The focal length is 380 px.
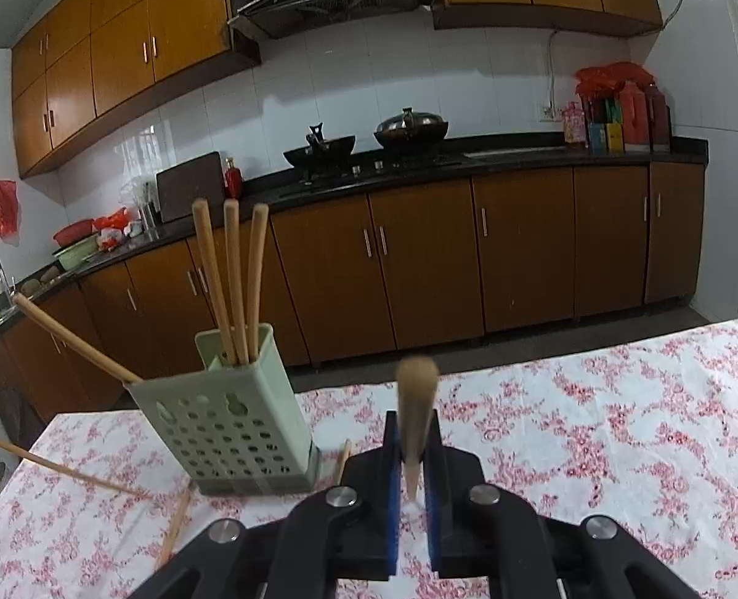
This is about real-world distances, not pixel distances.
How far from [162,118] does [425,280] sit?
174.0 centimetres

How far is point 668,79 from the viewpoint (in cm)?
120.1

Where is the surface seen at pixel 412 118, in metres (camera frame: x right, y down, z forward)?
(0.159, -0.740, 1.411)

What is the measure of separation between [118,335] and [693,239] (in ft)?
9.370

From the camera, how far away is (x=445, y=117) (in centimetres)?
172.0

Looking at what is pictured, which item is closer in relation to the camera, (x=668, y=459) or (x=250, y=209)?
(x=668, y=459)

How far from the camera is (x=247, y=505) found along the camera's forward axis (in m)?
0.300

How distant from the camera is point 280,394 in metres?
0.284

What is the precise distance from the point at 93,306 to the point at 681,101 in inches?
121.22

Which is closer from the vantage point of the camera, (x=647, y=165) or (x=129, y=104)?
(x=647, y=165)

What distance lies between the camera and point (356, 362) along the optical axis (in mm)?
1688

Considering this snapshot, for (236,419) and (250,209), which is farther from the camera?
(250,209)

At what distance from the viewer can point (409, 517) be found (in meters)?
0.263

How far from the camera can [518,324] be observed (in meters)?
1.522

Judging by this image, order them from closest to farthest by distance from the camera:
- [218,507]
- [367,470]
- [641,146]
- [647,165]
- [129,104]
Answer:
[367,470], [218,507], [647,165], [641,146], [129,104]

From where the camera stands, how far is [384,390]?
0.423 meters

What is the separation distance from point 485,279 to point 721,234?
1.189 meters

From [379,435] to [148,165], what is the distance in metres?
2.211

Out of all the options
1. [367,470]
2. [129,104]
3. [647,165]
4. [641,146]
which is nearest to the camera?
[367,470]

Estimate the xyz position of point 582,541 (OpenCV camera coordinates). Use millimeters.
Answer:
(42, 48, 55)

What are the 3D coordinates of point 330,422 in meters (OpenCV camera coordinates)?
(-0.043, 0.131, 0.390)

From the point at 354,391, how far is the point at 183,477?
8.78 inches

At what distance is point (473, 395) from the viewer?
382mm
